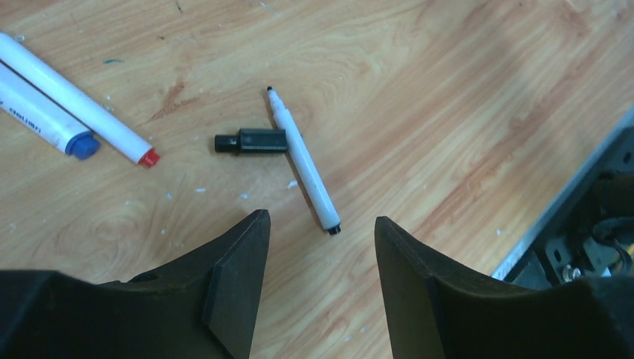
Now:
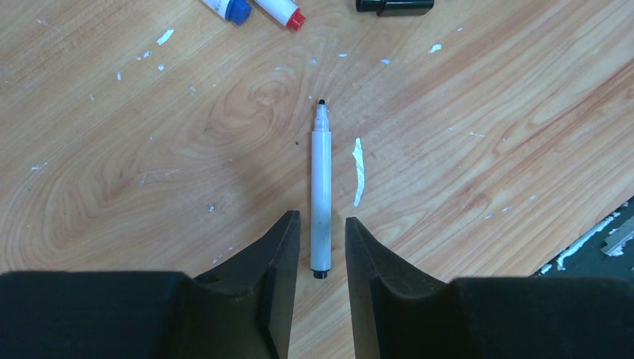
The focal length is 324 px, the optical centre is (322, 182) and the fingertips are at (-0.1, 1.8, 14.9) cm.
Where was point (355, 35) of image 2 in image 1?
[214, 171]
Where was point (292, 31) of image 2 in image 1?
[146, 166]
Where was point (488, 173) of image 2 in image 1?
[345, 296]
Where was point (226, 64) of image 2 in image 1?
[62, 199]
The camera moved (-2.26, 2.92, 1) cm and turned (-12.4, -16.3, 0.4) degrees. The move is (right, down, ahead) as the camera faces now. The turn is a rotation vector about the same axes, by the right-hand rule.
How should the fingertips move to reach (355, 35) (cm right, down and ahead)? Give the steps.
Same point in image 1: (214, 171)
Lens distortion: small
With the camera's turn undone = (214, 171) rotated by (12.4, 16.3, -0.4) degrees = (308, 102)
Disparity in y = 102 - 35 = 67 px
Pixels from centre = 102 - 182 = -80 px
Depth = (focal length · move down - pixels from centre · move ahead) / disparity = (324 · 2.92 - (-80) · 1) / 67 = (946.08 - (-80)) / 67 = 1026.08 / 67 = 15.3 cm
Right of the camera = (x - centre x) · depth / focal length = (355 - 322) · 15.3 / 324 = 1.6 cm
Down from the camera = (y - centre y) · depth / focal length = (35 - 182) · 15.3 / 324 = -6.9 cm
Offset = (right, down, depth) - fingertips = (1.6, -6.9, 15.3) - (-0.1, 1.8, 14.9) = (1.7, -8.7, 0.4) cm
Is that point where the fingertips would close? no
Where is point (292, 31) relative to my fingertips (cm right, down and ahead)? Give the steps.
Same point in image 1: (146, 166)
Lens distortion: small
With the camera's turn undone = (146, 166) rotated by (12.4, 16.3, -0.4) degrees = (248, 100)
Disparity in y = 100 - 31 = 69 px
Pixels from centre = 100 - 182 = -82 px
Depth = (focal length · move down - pixels from centre · move ahead) / disparity = (324 · 2.92 - (-82) · 1) / 69 = (946.08 - (-82)) / 69 = 1028.08 / 69 = 14.9 cm
Right of the camera = (x - centre x) · depth / focal length = (292 - 322) · 14.9 / 324 = -1.4 cm
Down from the camera = (y - centre y) · depth / focal length = (31 - 182) · 14.9 / 324 = -6.9 cm
Offset = (right, down, depth) - fingertips = (-1.4, -6.9, 14.9) - (-0.1, 1.8, 14.9) = (-1.3, -8.7, 0.0) cm
Is that point where the fingertips would close? no
